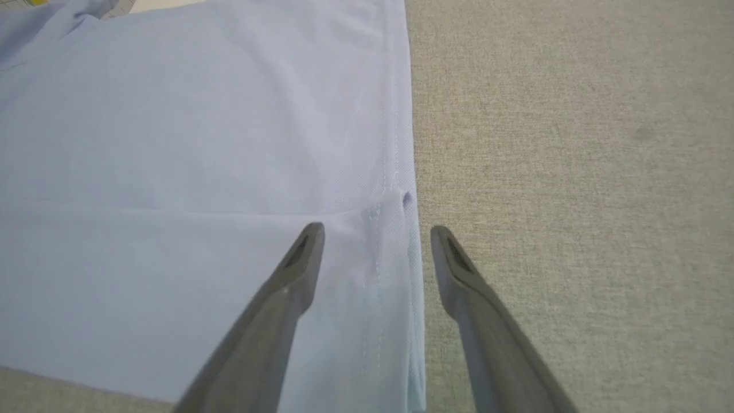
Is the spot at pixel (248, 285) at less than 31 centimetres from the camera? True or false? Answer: true
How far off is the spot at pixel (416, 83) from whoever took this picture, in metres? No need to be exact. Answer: around 0.17 metres
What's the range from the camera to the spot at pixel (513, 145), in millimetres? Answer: around 150 millimetres
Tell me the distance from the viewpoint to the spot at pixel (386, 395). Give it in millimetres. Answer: around 111 millimetres
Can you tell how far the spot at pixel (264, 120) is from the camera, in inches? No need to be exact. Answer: around 7 inches
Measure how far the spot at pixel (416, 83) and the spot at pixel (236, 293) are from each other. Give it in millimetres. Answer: around 154 millimetres
